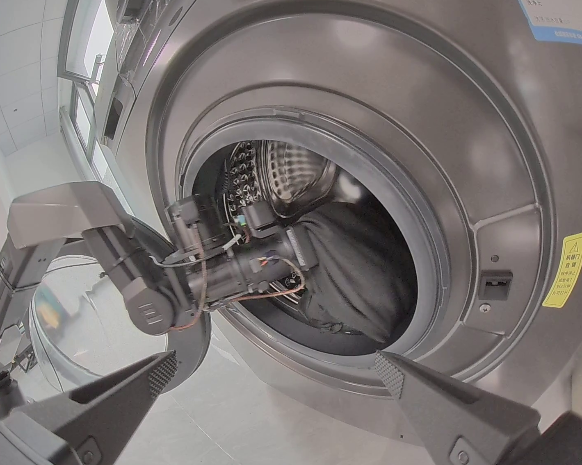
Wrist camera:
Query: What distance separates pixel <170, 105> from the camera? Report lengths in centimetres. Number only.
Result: 18.0
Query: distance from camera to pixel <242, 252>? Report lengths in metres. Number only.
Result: 0.202
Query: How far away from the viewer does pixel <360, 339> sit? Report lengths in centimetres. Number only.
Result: 26.8
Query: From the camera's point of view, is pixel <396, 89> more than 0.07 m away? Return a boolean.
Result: True
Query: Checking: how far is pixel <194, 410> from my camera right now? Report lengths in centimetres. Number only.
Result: 52.8
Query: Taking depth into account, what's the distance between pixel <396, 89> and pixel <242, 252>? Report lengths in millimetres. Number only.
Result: 176
